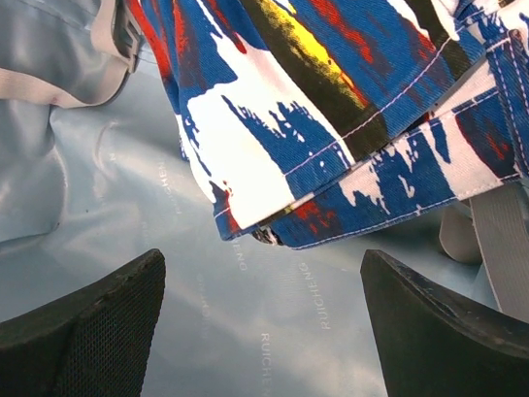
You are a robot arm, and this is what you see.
left/right shift for the grey strap at pixel column 521, row 285 (inches; count right as positive) = 4
lateral correction for the blue patterned garment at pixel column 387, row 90 = right
fingertip approach distance the blue patterned garment (inches) = 3
camera range to the grey strap at pixel column 521, row 285 (inches) = 7
